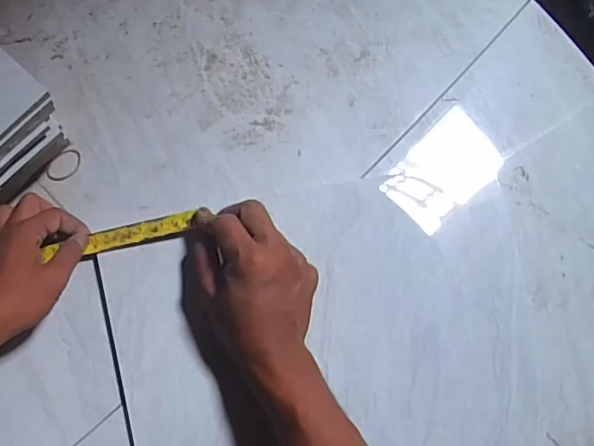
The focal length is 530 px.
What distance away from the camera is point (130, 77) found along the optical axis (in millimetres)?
487

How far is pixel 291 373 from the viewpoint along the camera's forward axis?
388 mm

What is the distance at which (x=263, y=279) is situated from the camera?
1.256ft

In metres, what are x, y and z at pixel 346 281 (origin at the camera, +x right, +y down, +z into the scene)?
(0.044, 0.049, 0.465)

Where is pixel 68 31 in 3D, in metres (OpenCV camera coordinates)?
(-0.214, -0.207, 0.489)

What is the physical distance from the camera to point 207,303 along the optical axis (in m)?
0.41

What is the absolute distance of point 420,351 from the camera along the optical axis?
1.517 ft

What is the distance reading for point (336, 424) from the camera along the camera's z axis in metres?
0.37

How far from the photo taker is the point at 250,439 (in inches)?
16.11

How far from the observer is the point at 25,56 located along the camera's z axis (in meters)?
0.48

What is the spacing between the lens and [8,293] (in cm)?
34.8
